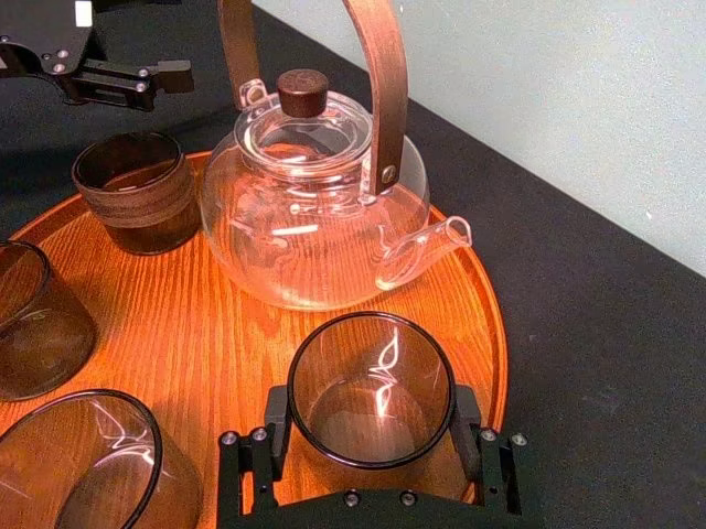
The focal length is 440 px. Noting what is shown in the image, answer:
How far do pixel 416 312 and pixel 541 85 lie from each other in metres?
0.217

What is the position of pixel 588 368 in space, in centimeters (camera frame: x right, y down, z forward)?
(13.5, 5.7, 25.1)

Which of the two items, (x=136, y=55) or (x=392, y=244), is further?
(x=136, y=55)

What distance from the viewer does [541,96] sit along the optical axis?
346 mm

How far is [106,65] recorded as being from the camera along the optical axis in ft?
0.820

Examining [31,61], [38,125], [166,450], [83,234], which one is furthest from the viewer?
[38,125]

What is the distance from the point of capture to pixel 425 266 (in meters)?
0.233

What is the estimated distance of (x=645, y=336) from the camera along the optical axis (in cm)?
26.5

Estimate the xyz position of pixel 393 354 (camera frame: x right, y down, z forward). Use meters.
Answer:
(0.017, 0.038, 0.198)

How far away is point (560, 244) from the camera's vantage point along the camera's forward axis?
0.320 meters

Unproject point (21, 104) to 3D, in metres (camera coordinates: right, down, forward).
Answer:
(-0.354, -0.177, 0.456)

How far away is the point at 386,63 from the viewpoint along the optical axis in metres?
0.173

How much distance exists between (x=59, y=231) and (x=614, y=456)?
38.7 centimetres

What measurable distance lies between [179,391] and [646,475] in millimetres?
244

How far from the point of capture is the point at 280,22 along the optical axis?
0.617 metres

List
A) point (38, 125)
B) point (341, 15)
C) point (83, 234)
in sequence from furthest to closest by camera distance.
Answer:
point (341, 15) > point (38, 125) > point (83, 234)

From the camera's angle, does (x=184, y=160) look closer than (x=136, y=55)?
Yes

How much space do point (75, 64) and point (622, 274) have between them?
1.206ft

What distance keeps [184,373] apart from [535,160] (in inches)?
12.81

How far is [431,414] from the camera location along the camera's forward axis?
0.612 ft

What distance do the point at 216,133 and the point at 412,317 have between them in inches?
10.94

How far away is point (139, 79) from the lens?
0.820 feet

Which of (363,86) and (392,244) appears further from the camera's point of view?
(363,86)
